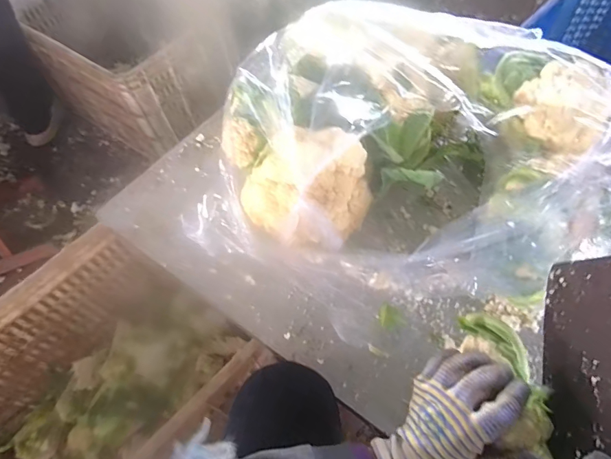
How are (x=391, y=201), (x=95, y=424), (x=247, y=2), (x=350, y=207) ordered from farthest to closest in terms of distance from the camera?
1. (x=247, y=2)
2. (x=95, y=424)
3. (x=391, y=201)
4. (x=350, y=207)

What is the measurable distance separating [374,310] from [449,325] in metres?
0.097

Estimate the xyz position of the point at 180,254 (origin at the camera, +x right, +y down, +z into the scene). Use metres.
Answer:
(-0.181, 0.037, 0.616)

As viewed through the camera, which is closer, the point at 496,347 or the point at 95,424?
the point at 496,347

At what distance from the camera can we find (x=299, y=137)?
0.515 m

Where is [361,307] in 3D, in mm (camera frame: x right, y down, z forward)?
(75, 104, 543)

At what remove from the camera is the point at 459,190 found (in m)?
0.622

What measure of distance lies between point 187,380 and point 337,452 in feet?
1.648

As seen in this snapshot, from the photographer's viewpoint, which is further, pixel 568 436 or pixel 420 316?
pixel 420 316

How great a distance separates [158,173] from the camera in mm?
713

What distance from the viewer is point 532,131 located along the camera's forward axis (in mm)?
517

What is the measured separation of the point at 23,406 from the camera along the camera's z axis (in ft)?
2.577

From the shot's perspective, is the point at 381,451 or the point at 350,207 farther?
the point at 350,207

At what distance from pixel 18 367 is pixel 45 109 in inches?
32.65

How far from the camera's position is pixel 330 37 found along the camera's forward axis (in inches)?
23.58

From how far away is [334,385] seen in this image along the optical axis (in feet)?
1.637

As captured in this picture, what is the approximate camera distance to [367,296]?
1.798ft

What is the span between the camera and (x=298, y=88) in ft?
1.928

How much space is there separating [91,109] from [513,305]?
1.130m

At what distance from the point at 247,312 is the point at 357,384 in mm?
171

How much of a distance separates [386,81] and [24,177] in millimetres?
1063

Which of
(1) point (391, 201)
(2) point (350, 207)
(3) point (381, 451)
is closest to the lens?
(3) point (381, 451)

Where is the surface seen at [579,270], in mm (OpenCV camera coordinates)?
(236, 35, 344)
